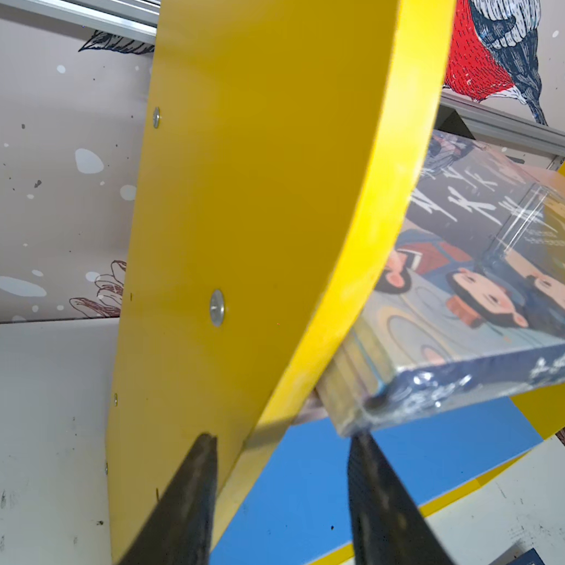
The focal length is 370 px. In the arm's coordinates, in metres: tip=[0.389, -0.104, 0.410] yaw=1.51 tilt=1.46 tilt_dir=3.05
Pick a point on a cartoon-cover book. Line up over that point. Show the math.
Cartoon-cover book: at (516, 300)
Where the gripper would land: (279, 450)
Offset right in the image ~ 0.075 m
Offset up in the image ~ 0.043 m
Image right, in the arm's axes = (cos(yaw), sin(yaw)) = (cos(1.51), sin(1.51)) = (0.061, 0.998)
Image up, in the arm's axes = (-sin(yaw), cos(yaw)) = (-0.998, 0.061)
Move = offset right * image right + offset up * image up = 0.075 * (0.061, 0.998) + 0.043 * (-0.998, 0.061) = (-0.038, 0.077) m
New position = tip + move = (0.389, -0.104) + (-0.038, 0.077) = (0.351, -0.027) m
Distance to move = sqrt((-0.038)**2 + 0.077**2) = 0.086 m
Already lined up (within 0.02 m)? 0.086 >= 0.02, so no
